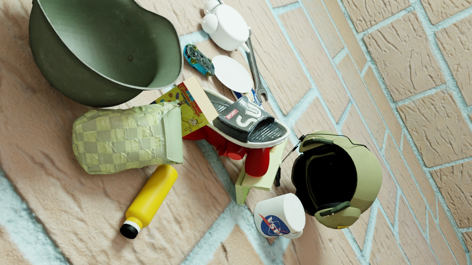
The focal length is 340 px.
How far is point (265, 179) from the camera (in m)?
0.79
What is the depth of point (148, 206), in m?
0.57
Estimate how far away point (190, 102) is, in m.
0.64
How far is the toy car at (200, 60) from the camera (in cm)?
84.7
